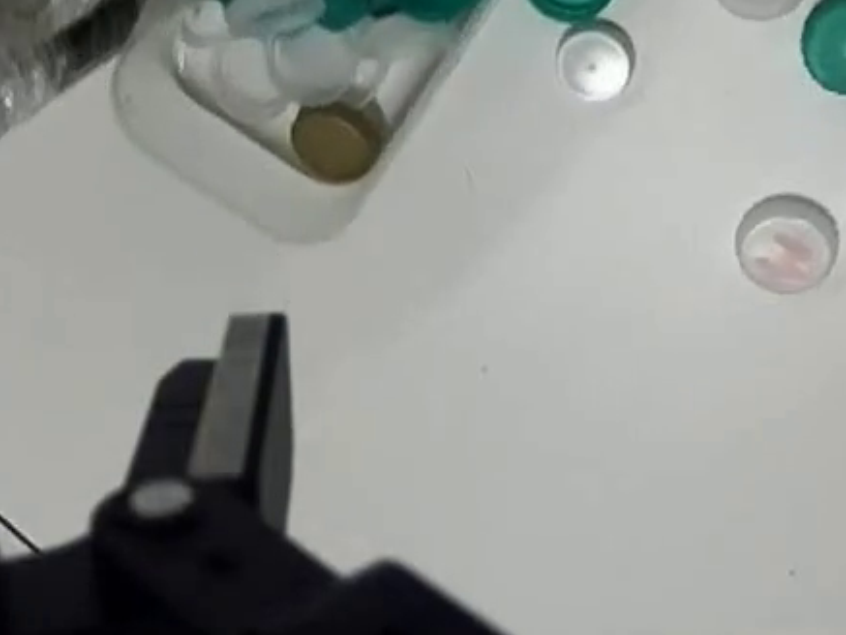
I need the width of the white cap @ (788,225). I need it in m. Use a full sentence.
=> Edge to edge, the white cap @ (788,225) spans 0.040 metres.
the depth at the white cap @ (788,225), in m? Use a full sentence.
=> The depth of the white cap @ (788,225) is 0.541 metres.
